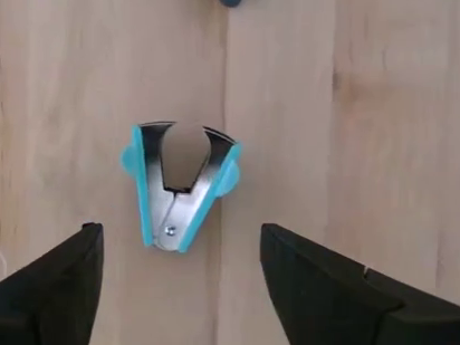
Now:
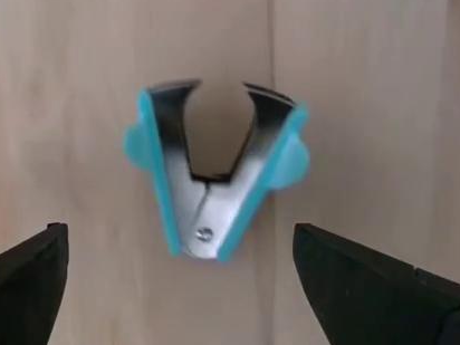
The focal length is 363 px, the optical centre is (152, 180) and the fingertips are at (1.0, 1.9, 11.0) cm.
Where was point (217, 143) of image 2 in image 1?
[182, 166]
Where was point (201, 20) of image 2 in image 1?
[177, 82]
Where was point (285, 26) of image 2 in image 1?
[232, 91]
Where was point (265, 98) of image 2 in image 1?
[216, 137]
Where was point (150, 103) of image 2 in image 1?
[140, 133]
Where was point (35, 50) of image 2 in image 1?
[57, 92]
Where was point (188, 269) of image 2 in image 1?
[156, 259]
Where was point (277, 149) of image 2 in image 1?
[223, 169]
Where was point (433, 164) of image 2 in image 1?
[326, 189]
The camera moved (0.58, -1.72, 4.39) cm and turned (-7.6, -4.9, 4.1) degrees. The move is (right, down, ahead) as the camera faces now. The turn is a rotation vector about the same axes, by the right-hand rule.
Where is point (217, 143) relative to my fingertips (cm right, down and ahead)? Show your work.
Same point in image 1: (182, 166)
Lens distortion: small
Without the rotation = (182, 166) rotated by (7.6, 4.9, -4.1) degrees = (211, 114)
Shift in y = 114 - 143 = -29 px
Pixels from centre = 114 - 180 = -66 px
Depth = (focal length × move down - pixels from centre × move ahead) / shift = (363 × (-1.72) - (-66) × 4.39) / (-29) = (-624.36 - (-289.74)) / (-29) = -334.62 / (-29) = 11.5 cm
Right of the camera = (x - centre x) × depth / focal length = (217 - 152) × 11.5 / 363 = 2.1 cm
Down from the camera = (y - centre y) × depth / focal length = (143 - 180) × 11.5 / 363 = -1.2 cm
Offset = (right, down, depth) - fingertips = (2.1, -1.2, 11.5) - (1.0, 1.9, 11.0) = (1.1, -3.1, 0.5) cm
Between the fingers? no
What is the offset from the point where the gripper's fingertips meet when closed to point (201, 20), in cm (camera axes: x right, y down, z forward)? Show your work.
Same point in image 1: (177, 82)
Lens distortion: small
Without the rotation = (177, 82) rotated by (7.6, 4.9, -4.1) degrees = (201, 24)
Shift in y = 24 - 20 = 4 px, too small to triangulate
Depth ≈ 11.2 cm
Right of the camera = (x - centre x) × depth / focal length = (201 - 152) × 11.2 / 363 = 1.5 cm
Down from the camera = (y - centre y) × depth / focal length = (20 - 180) × 11.2 / 363 = -4.9 cm
Offset = (right, down, depth) - fingertips = (1.5, -4.9, 11.2) - (1.0, 1.9, 11.0) = (0.5, -6.8, 0.2) cm
Between the fingers? no
